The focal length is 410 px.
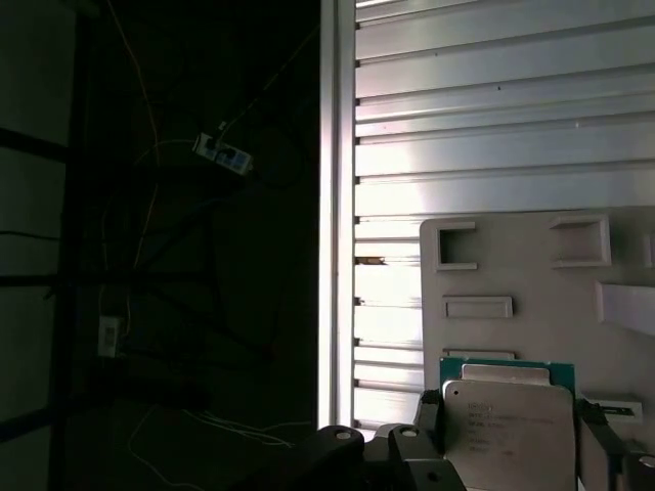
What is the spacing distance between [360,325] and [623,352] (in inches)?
8.31

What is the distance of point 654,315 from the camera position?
0.731 feet

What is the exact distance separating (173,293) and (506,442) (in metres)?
1.346

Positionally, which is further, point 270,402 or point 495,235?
point 270,402

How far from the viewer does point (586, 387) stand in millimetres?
317

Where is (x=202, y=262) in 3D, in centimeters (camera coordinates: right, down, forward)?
(-40.1, 2.9, 131.7)

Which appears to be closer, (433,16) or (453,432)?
(453,432)

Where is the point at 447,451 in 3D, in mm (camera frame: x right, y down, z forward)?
(45, 72, 147)

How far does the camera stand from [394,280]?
378 millimetres

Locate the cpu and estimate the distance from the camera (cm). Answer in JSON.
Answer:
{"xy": [510, 435], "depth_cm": 14.2}

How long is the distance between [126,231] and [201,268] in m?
0.362

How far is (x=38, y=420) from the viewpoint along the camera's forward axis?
1319 mm

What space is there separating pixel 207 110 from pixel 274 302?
0.670 metres

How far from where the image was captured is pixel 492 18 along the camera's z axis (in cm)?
35.8

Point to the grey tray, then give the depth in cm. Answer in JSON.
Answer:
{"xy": [531, 275], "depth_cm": 33.1}

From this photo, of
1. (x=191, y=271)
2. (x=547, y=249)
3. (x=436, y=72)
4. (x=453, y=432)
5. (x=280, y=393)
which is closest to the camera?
(x=453, y=432)

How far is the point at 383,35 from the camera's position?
389 millimetres

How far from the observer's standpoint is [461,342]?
0.345m

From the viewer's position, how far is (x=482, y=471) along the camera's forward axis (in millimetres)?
142
